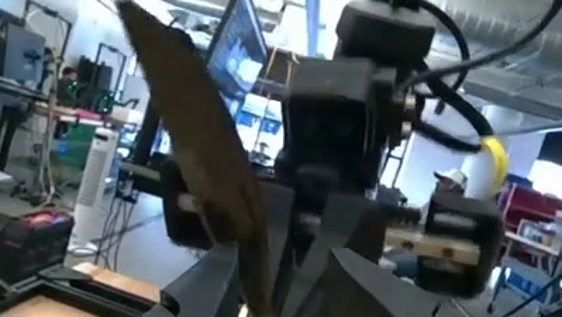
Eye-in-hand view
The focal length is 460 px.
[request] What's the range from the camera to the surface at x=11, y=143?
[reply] 4.03 m.
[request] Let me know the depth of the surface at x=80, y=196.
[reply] 3.07 m.
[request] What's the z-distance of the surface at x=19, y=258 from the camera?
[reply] 2.12 m.
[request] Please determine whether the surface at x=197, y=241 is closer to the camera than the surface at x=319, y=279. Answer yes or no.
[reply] No.
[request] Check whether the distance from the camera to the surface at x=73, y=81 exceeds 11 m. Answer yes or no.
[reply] No.
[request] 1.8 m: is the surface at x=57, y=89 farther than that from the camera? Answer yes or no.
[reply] Yes.
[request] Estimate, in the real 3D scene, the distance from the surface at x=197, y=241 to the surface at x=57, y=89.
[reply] 4.31 m.
